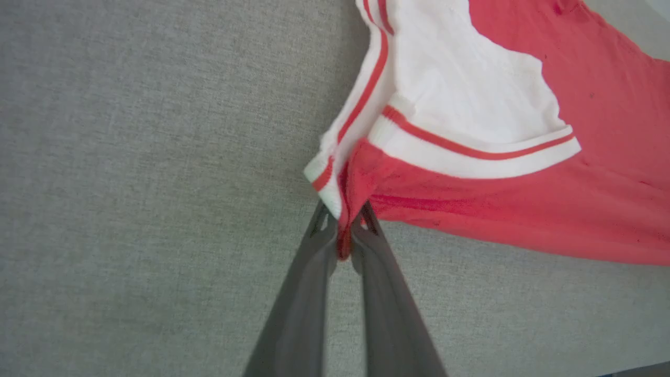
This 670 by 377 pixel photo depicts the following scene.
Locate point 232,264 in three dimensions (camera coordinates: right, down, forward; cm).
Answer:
(-5.0, 4.3, 12.6)

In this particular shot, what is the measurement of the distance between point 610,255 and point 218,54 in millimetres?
323

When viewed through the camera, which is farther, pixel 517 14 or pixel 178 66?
pixel 517 14

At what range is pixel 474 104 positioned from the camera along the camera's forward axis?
15.8cm

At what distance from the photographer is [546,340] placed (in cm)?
18.5

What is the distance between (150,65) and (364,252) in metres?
0.130

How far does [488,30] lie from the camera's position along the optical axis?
6.72 inches

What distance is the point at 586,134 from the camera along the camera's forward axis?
7.52 inches

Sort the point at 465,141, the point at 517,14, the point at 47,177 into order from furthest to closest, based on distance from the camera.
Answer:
the point at 517,14
the point at 465,141
the point at 47,177

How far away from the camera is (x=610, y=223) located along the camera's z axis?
195 millimetres

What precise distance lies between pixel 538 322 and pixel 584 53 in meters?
0.220

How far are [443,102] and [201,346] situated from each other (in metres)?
0.186

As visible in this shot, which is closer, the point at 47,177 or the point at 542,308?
the point at 47,177

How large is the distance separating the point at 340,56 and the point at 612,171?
238 mm

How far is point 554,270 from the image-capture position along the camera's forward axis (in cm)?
18.2

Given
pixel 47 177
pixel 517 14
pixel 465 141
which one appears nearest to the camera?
pixel 47 177

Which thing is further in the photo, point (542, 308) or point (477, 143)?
point (542, 308)

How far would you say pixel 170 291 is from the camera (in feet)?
0.393

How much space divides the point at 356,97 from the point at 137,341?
0.163 meters

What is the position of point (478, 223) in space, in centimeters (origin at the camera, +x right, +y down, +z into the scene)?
(9.3, 2.9, 16.2)

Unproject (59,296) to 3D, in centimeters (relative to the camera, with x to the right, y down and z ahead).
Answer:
(-12.5, 5.4, 10.8)

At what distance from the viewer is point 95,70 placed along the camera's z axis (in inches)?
4.46

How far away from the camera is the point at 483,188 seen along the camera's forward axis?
158 mm
